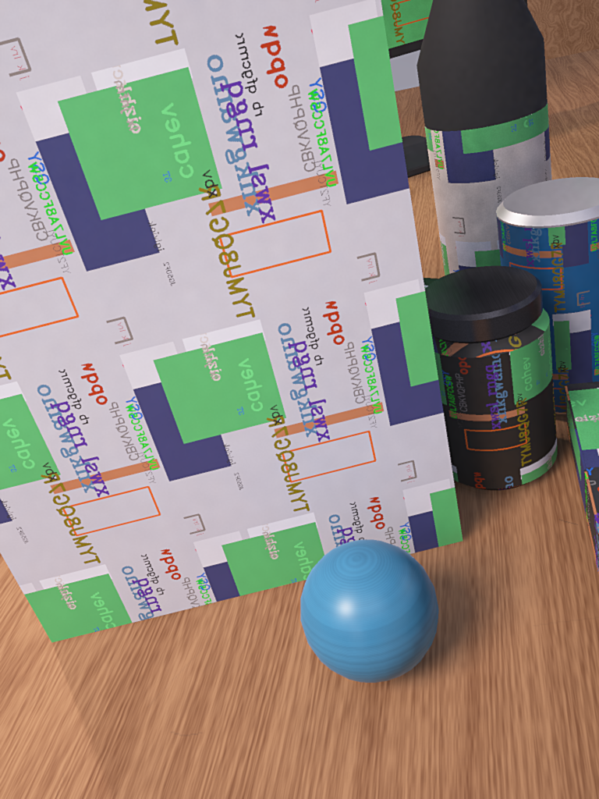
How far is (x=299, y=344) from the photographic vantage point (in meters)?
0.30

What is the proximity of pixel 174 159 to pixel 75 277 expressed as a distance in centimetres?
5.9

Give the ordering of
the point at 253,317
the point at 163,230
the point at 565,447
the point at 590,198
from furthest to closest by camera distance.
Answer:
the point at 565,447 > the point at 590,198 > the point at 253,317 > the point at 163,230

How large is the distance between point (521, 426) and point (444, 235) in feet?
0.60

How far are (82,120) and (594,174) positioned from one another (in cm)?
66.5

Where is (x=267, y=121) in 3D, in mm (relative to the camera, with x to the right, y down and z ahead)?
(-11, -98, 262)

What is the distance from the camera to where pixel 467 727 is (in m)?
0.28

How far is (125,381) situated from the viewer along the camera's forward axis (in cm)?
30.5

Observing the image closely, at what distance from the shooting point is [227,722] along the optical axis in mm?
309

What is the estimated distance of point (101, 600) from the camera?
0.36 m

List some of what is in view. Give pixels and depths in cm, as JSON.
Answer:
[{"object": "jar", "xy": [494, 375], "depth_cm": 35.1}]

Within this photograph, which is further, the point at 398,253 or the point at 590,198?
the point at 590,198

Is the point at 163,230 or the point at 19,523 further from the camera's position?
the point at 19,523

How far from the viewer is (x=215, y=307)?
0.963ft

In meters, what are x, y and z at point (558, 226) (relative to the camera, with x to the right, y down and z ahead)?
(0.130, -0.086, 0.373)

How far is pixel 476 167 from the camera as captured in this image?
456 mm

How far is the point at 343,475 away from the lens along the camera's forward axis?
1.114 ft

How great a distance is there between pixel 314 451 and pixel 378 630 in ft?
0.28
